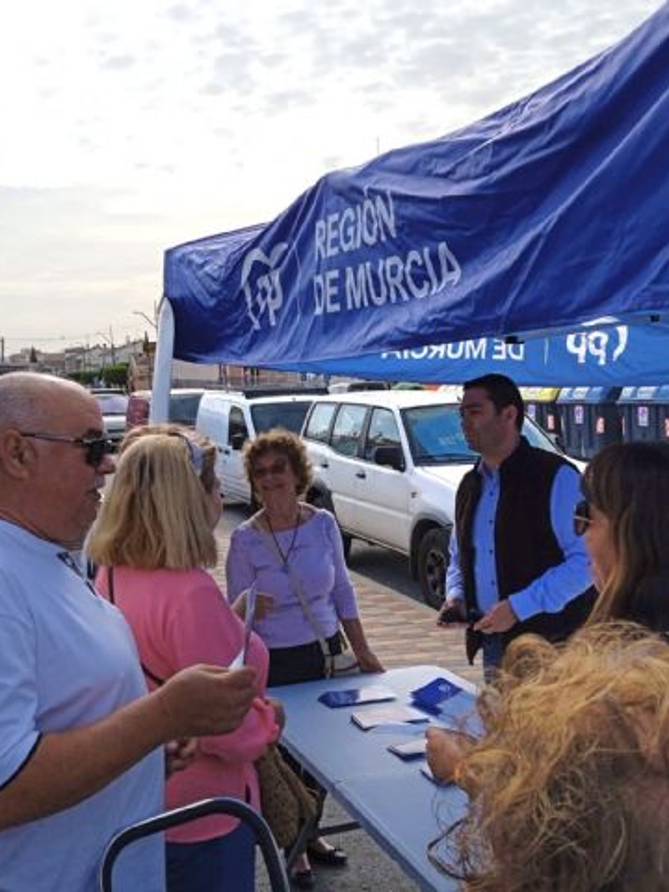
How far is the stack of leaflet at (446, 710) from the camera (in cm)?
323.1
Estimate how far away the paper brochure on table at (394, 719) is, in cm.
304.3
